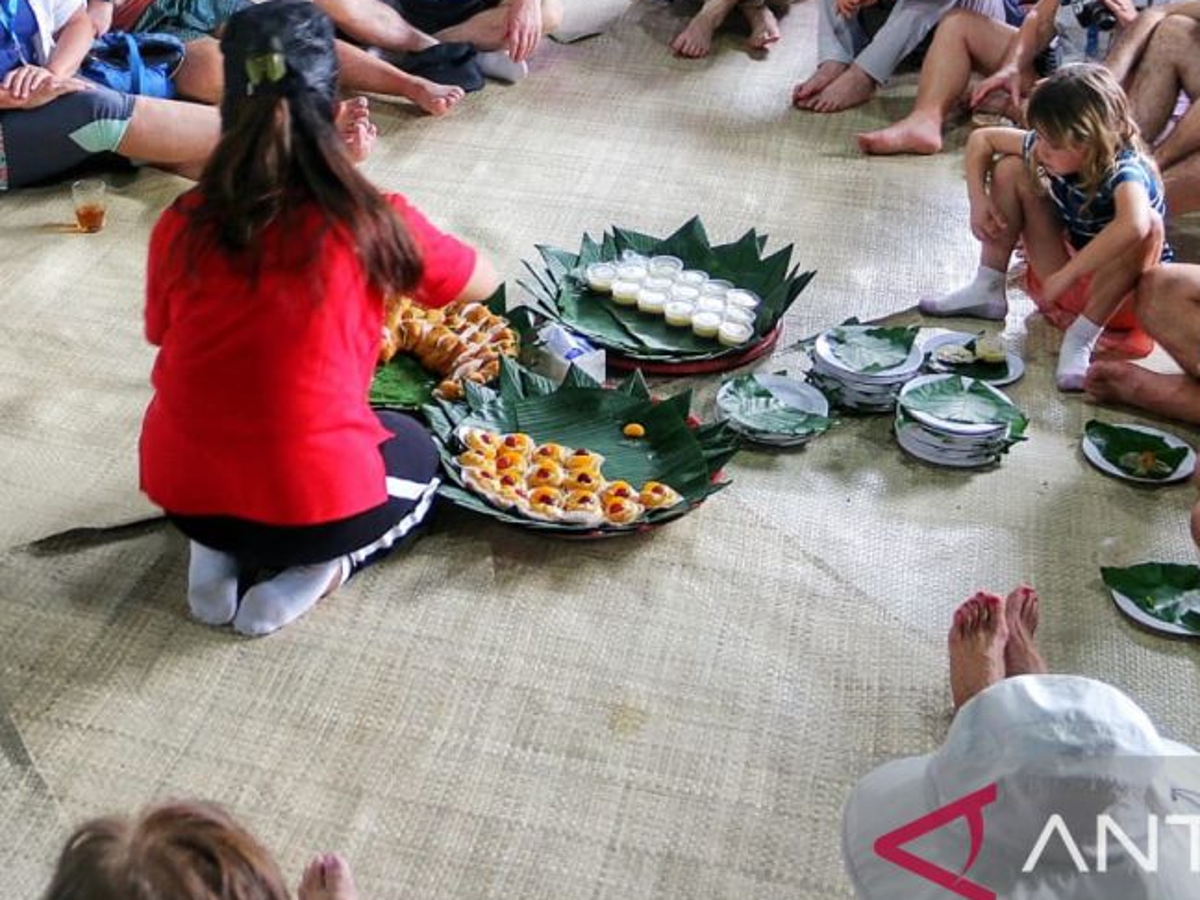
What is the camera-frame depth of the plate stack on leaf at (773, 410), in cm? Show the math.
Edges: (715, 410), (831, 410)
Physical span across the line of sight ≈ 25.0 cm
Span in pixels = 831 - 715 = 116 px
Focal length ≈ 1880 px
Distance = focal length × physical span / span in pixels = 1880 × 25.0 / 116 = 405.2 cm
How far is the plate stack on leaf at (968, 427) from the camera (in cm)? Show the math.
Edges: (893, 421), (1028, 421)
Physical span across the line of sight ≈ 28.5 cm
Span in pixels = 1028 - 893 = 135 px
Distance = focal length × physical span / span in pixels = 1880 × 28.5 / 135 = 396.9 cm
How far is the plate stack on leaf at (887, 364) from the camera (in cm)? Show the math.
Edges: (809, 375), (962, 335)
Physical span across the line of sight ≈ 35.2 cm
Span in pixels = √((962 - 809)² + (375 - 335)²) = 158 px
Distance = focal length × physical span / span in pixels = 1880 × 35.2 / 158 = 418.8 cm
